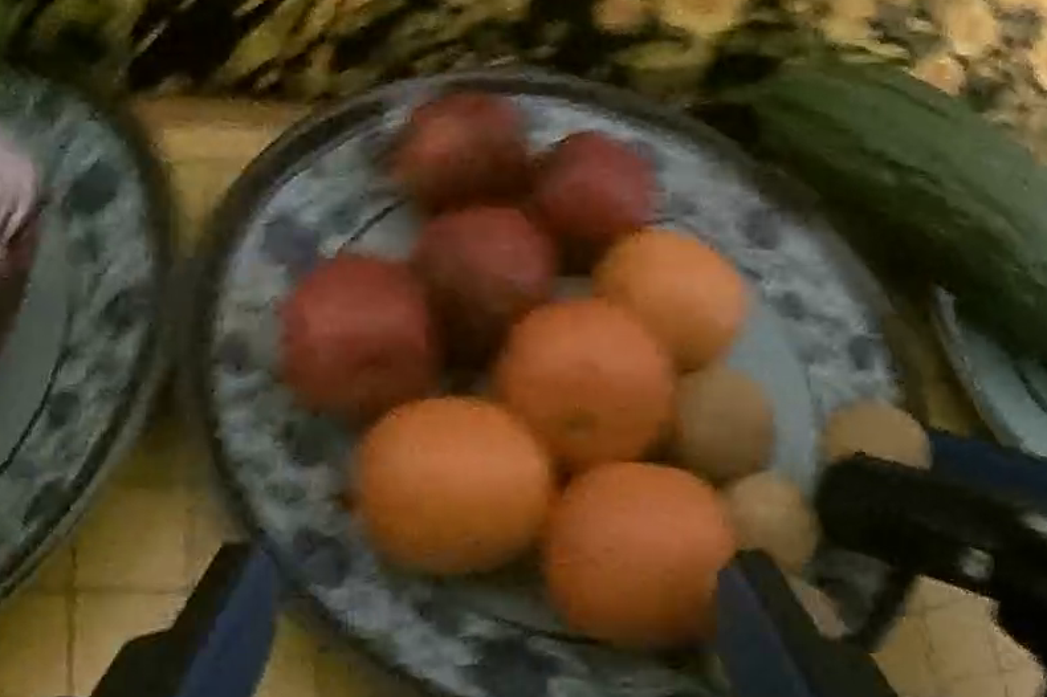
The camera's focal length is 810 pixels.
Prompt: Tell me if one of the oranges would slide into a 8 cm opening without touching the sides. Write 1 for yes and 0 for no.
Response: 1

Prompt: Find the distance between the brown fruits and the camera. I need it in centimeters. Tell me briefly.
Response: Its depth is about 15.7 cm.

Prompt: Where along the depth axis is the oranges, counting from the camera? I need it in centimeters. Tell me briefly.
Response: The oranges sit about 13.0 cm away.

